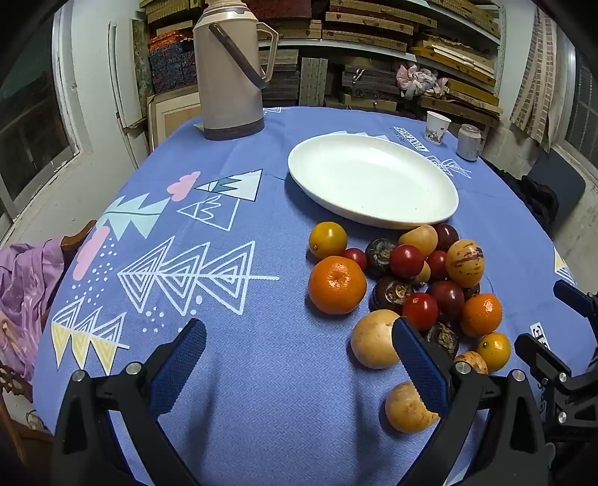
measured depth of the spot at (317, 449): 12 cm
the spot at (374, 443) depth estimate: 12 cm
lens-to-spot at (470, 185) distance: 36 cm
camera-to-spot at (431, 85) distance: 98 cm
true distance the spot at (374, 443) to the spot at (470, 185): 48 cm
